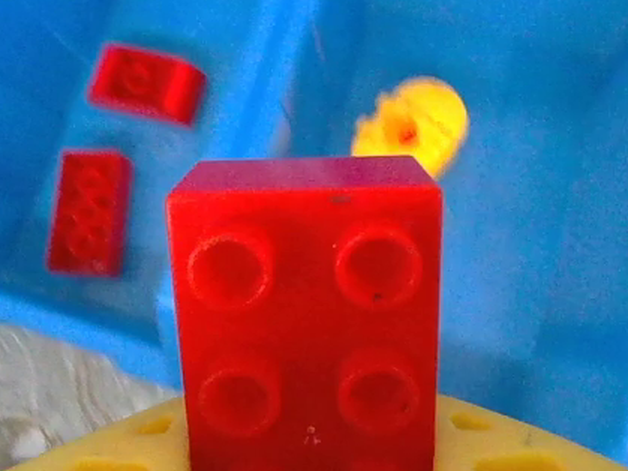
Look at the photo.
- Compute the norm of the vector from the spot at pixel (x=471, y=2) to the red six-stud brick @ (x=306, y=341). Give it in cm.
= 28
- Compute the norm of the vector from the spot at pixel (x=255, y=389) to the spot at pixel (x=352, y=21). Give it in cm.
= 25
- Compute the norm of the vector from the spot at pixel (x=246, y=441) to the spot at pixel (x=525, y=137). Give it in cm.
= 27
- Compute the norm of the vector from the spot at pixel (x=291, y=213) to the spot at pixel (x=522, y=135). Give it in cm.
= 27
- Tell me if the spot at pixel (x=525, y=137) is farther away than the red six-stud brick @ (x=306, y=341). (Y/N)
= Y.
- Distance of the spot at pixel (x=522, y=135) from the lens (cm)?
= 31
